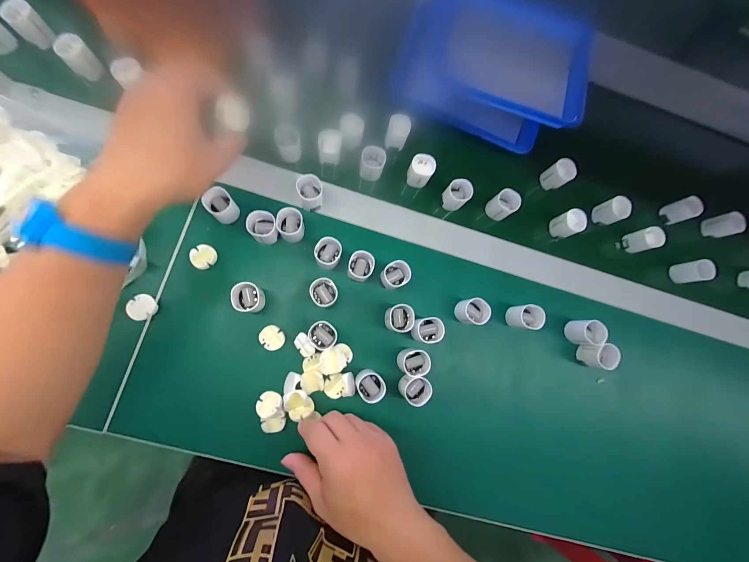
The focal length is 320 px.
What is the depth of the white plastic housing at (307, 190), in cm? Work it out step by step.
Edge pixels: (309, 174), (309, 210)
Physical size ~ 4.3 cm
Size in pixels = 210 - 174 = 36 px
Distance = focal length * physical size / size in pixels = 320 * 4.3 / 36 = 38.2 cm
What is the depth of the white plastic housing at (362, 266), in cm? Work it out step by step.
Edge pixels: (361, 250), (361, 282)
Physical size ~ 3.7 cm
Size in pixels = 282 - 250 = 32 px
Distance = focal length * physical size / size in pixels = 320 * 3.7 / 32 = 37.0 cm
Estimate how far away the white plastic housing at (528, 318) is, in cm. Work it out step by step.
Edge pixels: (505, 312), (546, 319)
Physical size ~ 5.1 cm
Size in pixels = sqrt((546 - 505)**2 + (319 - 312)**2) = 42 px
Distance = focal length * physical size / size in pixels = 320 * 5.1 / 42 = 38.9 cm
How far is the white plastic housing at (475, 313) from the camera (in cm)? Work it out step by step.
Edge pixels: (453, 311), (491, 311)
Physical size ~ 4.5 cm
Size in pixels = 491 - 453 = 38 px
Distance = focal length * physical size / size in pixels = 320 * 4.5 / 38 = 37.9 cm
